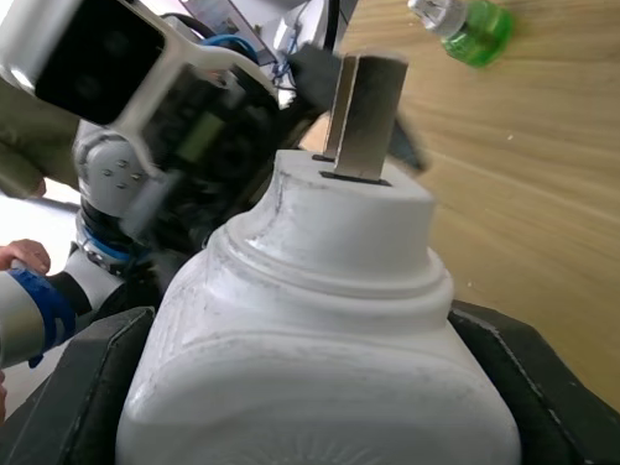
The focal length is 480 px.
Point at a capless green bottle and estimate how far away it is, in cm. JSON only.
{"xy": [472, 27], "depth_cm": 34.5}
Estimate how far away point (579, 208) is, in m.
0.26
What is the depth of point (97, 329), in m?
0.08
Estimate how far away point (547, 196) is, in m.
0.28
